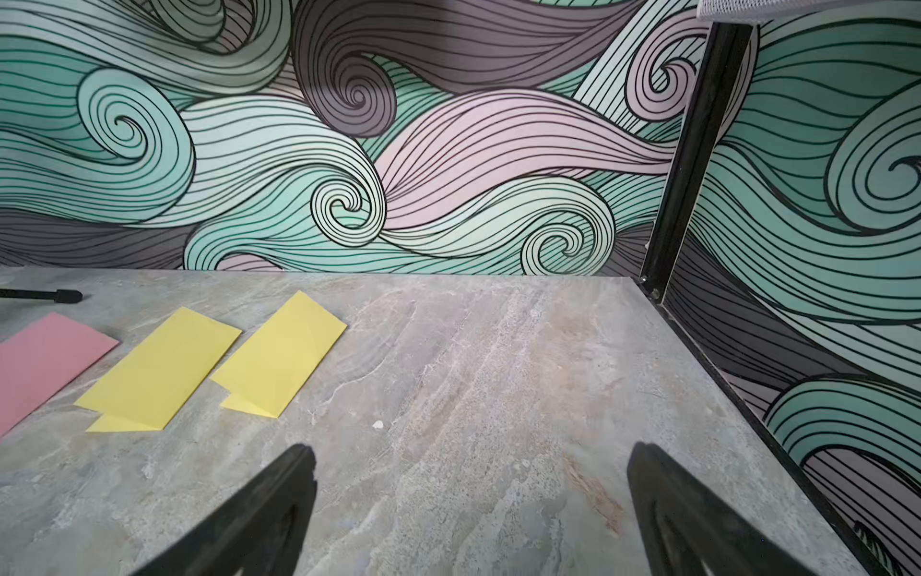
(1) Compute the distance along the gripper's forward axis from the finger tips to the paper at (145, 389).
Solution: 16.2 centimeters
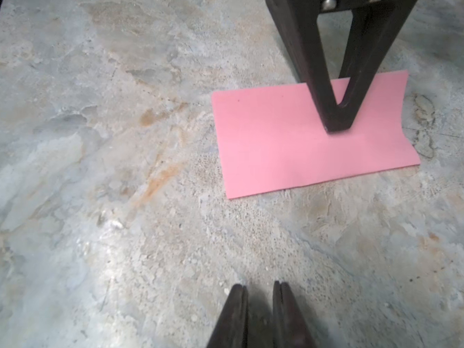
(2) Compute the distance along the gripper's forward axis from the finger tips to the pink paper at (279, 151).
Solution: 6.5 centimeters
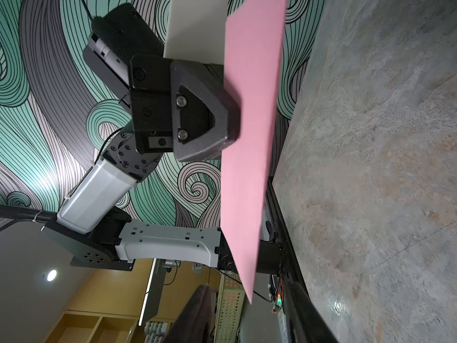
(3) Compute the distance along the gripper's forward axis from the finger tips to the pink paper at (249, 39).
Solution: 3.2 centimeters
